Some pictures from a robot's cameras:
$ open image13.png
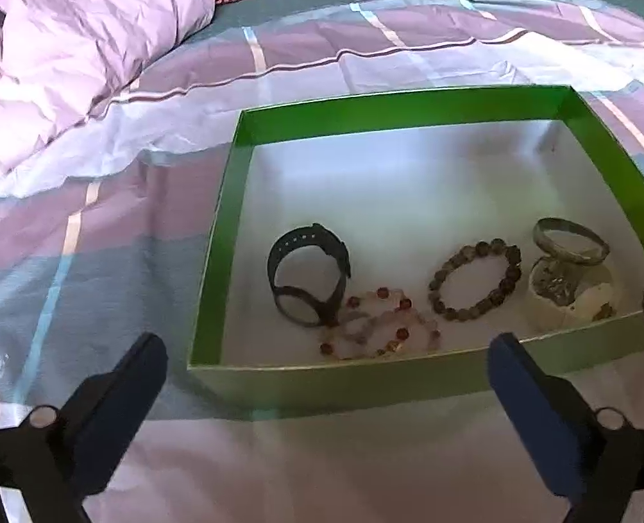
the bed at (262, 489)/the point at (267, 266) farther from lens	The point at (267, 266).
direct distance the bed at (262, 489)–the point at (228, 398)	5.5 cm.
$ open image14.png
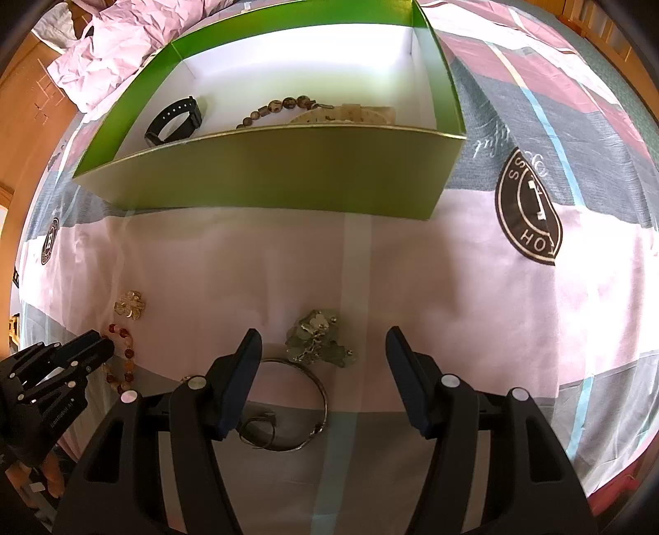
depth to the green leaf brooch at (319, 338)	12.9 cm.
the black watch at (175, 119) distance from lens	20.3 cm.
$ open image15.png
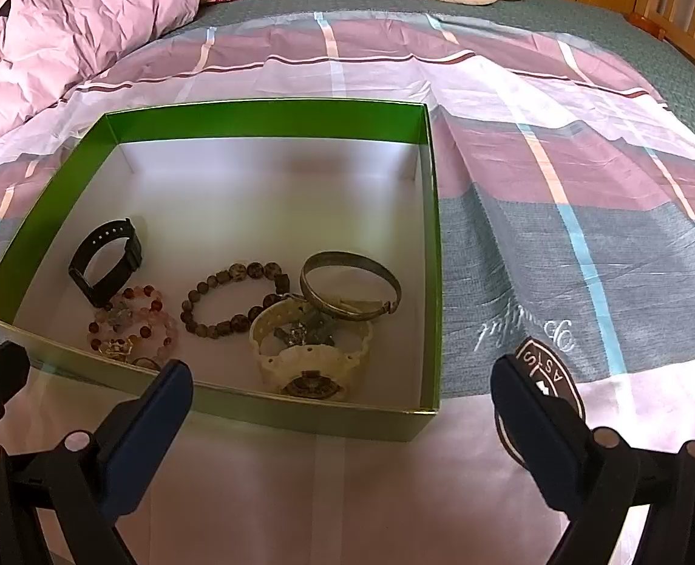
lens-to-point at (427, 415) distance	12.7 cm.
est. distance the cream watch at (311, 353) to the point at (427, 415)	6.6 cm.
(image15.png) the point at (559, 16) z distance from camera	64.9 cm.
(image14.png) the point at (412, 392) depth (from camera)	7.8 cm.
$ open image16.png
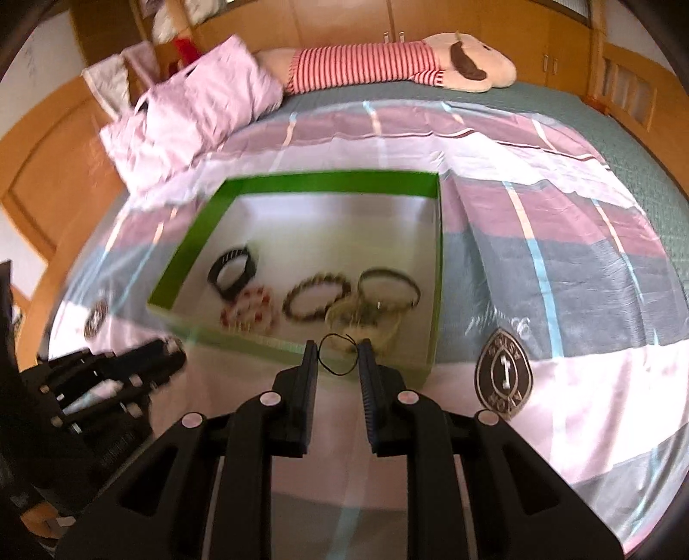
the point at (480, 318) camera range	22.2 cm.
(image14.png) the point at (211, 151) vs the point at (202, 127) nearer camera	The point at (211, 151).
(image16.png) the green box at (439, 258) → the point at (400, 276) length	7.4 cm.
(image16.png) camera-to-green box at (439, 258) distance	19.2 cm.
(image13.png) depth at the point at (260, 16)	63.7 cm.
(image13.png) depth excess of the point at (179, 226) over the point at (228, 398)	11.6 cm.
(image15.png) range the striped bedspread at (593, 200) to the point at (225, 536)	37.1 cm.
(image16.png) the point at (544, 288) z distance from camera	22.7 cm.
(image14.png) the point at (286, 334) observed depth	13.5 cm.
